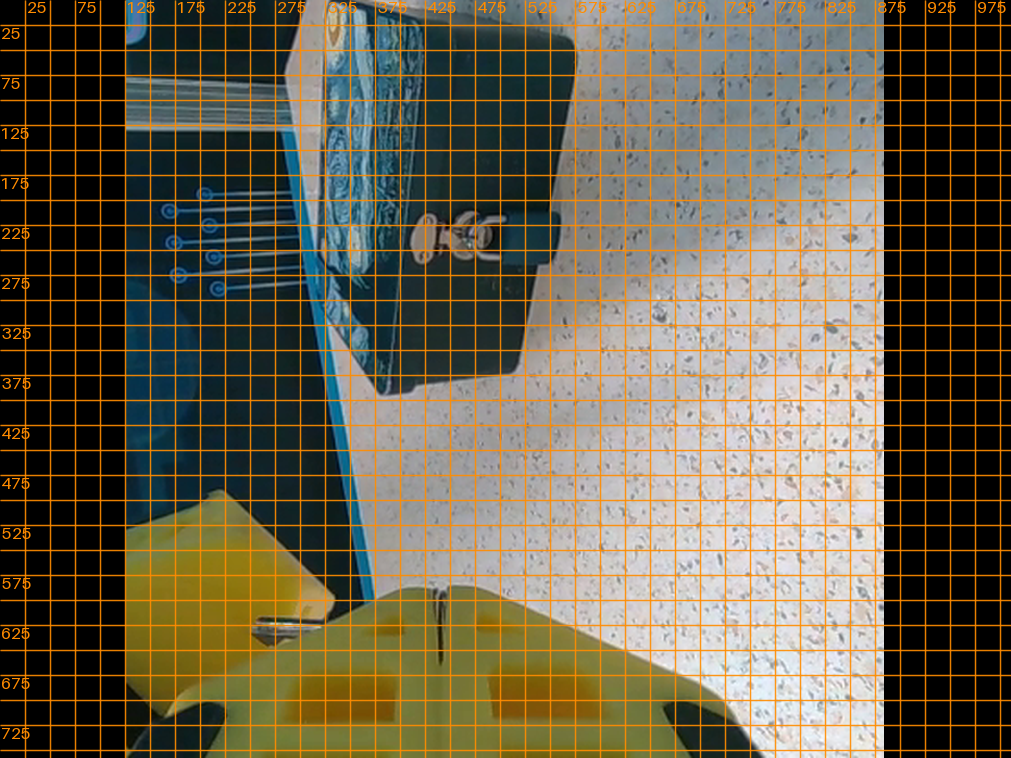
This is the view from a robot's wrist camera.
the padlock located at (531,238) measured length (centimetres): 4.6
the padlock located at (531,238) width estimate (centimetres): 2.2
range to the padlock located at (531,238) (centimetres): 32.4
